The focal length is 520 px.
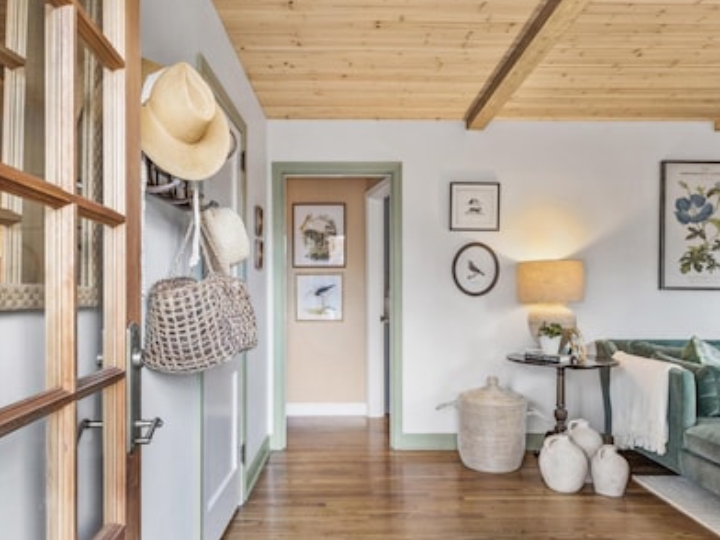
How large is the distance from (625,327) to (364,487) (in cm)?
236

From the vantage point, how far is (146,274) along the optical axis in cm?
157

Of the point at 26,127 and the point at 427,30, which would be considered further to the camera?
the point at 427,30

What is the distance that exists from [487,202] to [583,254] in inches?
32.4

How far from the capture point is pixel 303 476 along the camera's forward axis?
3279 millimetres

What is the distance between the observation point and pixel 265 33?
108 inches

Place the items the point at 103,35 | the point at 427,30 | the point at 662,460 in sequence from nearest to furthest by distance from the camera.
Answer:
the point at 103,35 → the point at 427,30 → the point at 662,460

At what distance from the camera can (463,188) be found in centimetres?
402

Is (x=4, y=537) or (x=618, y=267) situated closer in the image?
(x=4, y=537)

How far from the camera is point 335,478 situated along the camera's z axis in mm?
3253

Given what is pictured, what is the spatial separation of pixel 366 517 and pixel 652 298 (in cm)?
278

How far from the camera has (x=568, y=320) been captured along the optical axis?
12.4ft

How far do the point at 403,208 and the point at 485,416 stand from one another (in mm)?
1623

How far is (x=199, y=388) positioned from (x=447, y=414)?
239cm

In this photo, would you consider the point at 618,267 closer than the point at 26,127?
No

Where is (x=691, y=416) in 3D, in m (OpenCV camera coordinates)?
(1.86, 0.82, 2.95)

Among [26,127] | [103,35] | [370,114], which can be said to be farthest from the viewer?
[370,114]

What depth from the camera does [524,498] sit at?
295 cm

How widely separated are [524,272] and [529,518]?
1638 mm

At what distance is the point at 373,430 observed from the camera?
14.4 feet

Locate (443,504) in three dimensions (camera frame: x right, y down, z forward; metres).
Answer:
(0.46, 1.31, 2.87)

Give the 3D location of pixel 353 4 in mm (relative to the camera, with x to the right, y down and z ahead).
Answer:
(-33, -1222, 2474)

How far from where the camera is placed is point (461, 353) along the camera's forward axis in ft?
13.0
